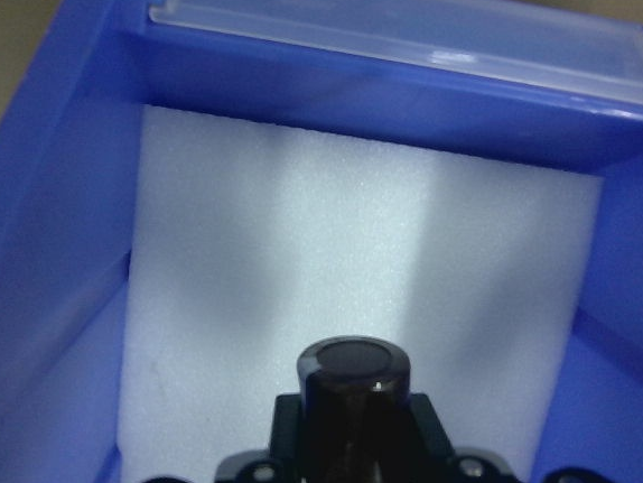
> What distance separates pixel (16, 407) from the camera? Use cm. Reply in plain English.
The estimated depth of pixel (16, 407) from the camera is 11.3 cm.
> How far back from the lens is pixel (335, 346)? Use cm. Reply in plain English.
The camera sees pixel (335, 346) at a depth of 14.8 cm.
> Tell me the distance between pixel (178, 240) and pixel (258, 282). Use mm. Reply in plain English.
Going straight from pixel (178, 240) to pixel (258, 282) covers 35 mm.
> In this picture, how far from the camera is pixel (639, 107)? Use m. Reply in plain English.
In camera coordinates, pixel (639, 107) has a depth of 0.160 m.
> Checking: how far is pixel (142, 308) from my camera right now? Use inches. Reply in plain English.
Along the camera's viewing axis, pixel (142, 308) is 8.1 in out.
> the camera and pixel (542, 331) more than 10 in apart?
nope
